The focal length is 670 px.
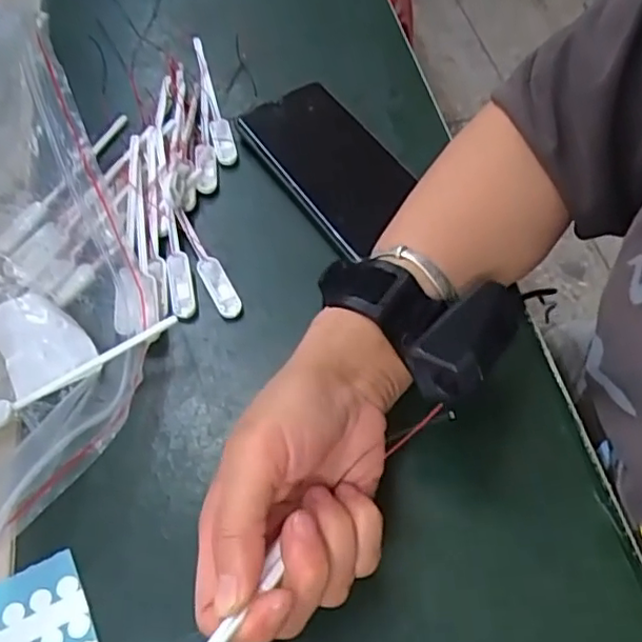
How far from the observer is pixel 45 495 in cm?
30.5

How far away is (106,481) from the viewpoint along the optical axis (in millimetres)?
351

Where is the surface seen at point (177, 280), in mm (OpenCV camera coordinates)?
(-89, -25, 412)

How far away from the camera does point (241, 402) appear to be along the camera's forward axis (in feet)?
1.22

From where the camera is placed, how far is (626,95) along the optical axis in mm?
318

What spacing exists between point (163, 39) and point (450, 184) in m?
0.31

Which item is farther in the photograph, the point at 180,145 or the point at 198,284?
the point at 180,145

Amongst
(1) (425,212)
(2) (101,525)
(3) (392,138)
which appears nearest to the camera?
(2) (101,525)

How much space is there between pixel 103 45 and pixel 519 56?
1423 millimetres

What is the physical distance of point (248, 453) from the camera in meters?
0.26

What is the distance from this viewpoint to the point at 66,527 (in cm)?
33.9

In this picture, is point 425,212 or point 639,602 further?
point 425,212

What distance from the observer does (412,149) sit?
467 mm

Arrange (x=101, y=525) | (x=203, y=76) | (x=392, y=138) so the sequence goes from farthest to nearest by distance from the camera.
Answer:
(x=203, y=76) > (x=392, y=138) > (x=101, y=525)

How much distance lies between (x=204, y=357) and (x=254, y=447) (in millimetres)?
136

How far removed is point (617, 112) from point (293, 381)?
0.20 meters

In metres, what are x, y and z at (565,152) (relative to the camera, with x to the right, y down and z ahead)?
(0.131, -0.090, 0.356)

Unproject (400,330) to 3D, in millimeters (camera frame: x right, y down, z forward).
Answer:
(39, 5, 324)

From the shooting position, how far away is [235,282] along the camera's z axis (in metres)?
0.41

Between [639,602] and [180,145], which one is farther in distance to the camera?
[180,145]

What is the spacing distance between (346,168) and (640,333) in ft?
0.99

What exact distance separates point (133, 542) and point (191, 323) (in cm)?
12.9

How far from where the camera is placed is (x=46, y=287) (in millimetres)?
399
